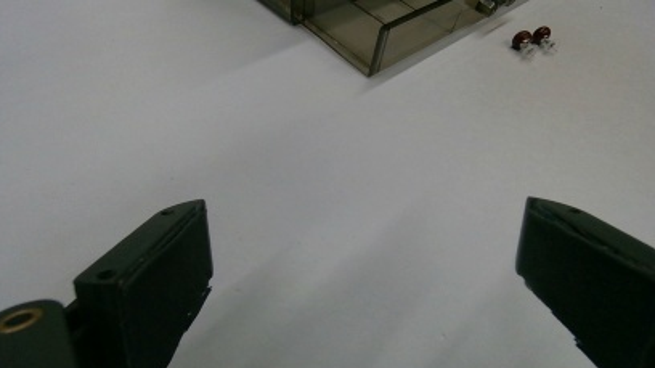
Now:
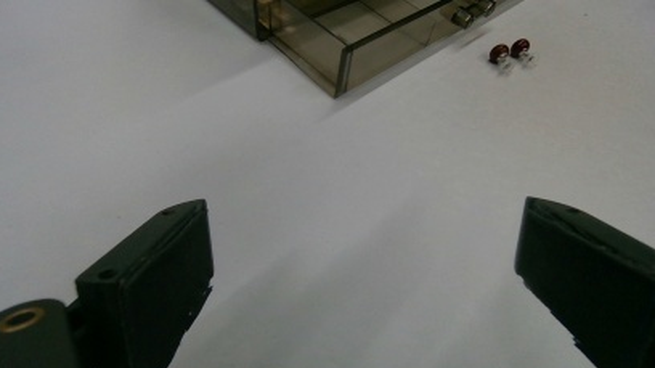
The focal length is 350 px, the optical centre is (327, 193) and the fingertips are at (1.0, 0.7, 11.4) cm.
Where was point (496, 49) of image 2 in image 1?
[519, 35]
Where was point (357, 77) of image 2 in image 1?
[389, 58]
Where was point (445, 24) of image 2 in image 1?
[469, 12]
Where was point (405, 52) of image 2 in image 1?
[431, 37]
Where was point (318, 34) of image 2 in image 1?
[354, 16]
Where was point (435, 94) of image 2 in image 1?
[462, 76]
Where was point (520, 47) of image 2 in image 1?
[542, 34]
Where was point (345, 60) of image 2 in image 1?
[382, 38]
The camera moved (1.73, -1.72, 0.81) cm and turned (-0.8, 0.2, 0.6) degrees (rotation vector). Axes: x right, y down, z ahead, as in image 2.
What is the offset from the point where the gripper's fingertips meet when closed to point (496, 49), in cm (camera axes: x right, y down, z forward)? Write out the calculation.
Same point in image 1: (519, 35)
Lens distortion: small
Corrected for the turn = (519, 35) rotated by (0.8, -0.2, -0.6) degrees = (517, 27)
Disparity in y = 27 - 49 = -22 px
Pixels from centre = 27 - 193 = -166 px
Depth = (focal length * move down - pixels from centre * move ahead) / disparity = (350 * (-1.72) - (-166) * 0.81) / (-22) = (-602 - (-134.46)) / (-22) = -467.54 / (-22) = 21.3 cm
Right of the camera = (x - centre x) * depth / focal length = (496 - 327) * 21.3 / 350 = 10.3 cm
Down from the camera = (y - centre y) * depth / focal length = (49 - 193) * 21.3 / 350 = -8.8 cm
Offset = (right, down, depth) - fingertips = (10.3, -8.8, 21.3) - (1.0, 0.7, 11.4) = (9.3, -9.5, 9.9) cm
Would closing now pinch that exact spot? no
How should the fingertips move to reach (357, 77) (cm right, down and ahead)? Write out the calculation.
Same point in image 1: (389, 58)
Lens distortion: small
Corrected for the turn = (389, 58) rotated by (0.8, -0.2, -0.6) degrees = (387, 52)
Disparity in x = 387 - 357 = 30 px
Pixels from centre = 387 - 327 = 60 px
Depth = (focal length * move right - pixels from centre * move ahead) / disparity = (350 * 1.73 - 60 * 0.81) / 30 = (605.5 - 48.6) / 30 = 556.9 / 30 = 18.6 cm
Right of the camera = (x - centre x) * depth / focal length = (357 - 327) * 18.6 / 350 = 1.6 cm
Down from the camera = (y - centre y) * depth / focal length = (77 - 193) * 18.6 / 350 = -6.2 cm
Offset = (right, down, depth) - fingertips = (1.6, -6.2, 18.6) - (1.0, 0.7, 11.4) = (0.6, -6.9, 7.2) cm
Would closing now pinch that exact spot? no
